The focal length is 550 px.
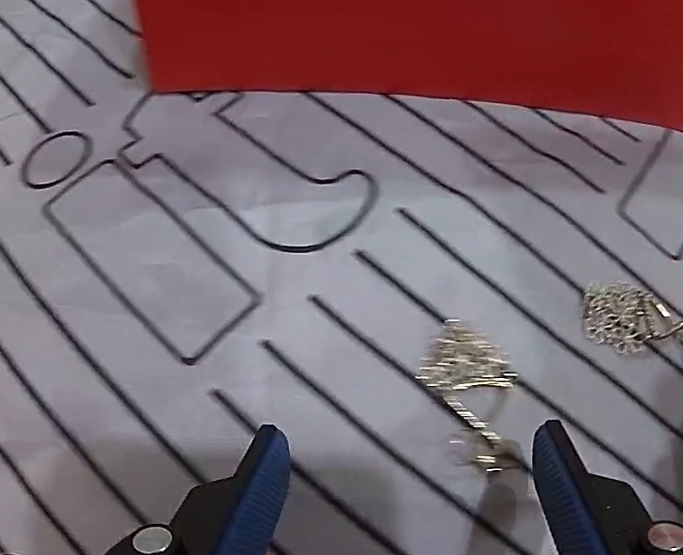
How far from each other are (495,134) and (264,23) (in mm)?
87

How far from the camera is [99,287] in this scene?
5.73 inches

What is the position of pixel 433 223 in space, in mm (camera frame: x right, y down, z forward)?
(27, -16, 160)

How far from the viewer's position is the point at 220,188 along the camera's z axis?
16.4cm

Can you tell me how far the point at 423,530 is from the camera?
121 mm

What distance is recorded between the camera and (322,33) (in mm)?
161

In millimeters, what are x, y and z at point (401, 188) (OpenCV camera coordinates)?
(18, -28, 166)

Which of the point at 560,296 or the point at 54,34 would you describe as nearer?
the point at 560,296

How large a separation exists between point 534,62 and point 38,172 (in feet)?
0.569

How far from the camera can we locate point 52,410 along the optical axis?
12.9 centimetres

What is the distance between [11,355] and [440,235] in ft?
0.430

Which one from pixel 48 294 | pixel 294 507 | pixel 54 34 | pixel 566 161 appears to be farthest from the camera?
pixel 54 34

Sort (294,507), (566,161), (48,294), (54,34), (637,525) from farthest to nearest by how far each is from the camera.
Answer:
(54,34), (566,161), (48,294), (294,507), (637,525)

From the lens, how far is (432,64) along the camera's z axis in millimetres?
172

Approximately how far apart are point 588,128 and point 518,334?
0.093 meters

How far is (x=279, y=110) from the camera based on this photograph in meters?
0.180

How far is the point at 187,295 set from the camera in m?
0.146

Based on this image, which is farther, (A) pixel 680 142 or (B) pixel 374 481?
(A) pixel 680 142

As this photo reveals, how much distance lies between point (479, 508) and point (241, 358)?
0.235 feet

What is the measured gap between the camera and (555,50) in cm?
16.1

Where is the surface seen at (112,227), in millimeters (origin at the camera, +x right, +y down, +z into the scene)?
(-70, -15, 155)
